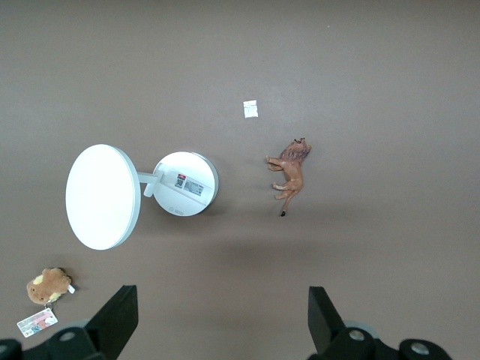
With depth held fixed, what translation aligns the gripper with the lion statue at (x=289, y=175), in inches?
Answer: 3.7 inches to the right / 1.8 inches up.
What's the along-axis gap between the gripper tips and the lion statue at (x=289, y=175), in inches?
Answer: 14.2 inches.
